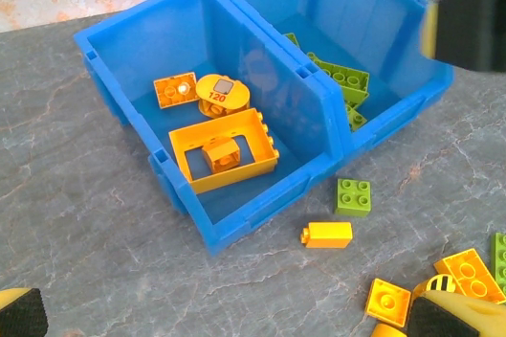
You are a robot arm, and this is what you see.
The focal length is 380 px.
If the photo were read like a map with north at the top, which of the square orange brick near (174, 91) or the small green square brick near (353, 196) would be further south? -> the small green square brick
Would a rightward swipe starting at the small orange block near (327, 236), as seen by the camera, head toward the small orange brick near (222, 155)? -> no
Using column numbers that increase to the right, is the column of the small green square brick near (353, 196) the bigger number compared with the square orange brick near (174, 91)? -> yes
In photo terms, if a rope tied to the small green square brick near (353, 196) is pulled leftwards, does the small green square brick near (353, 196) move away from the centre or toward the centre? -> toward the centre
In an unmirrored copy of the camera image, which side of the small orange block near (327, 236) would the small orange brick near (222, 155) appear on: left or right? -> left
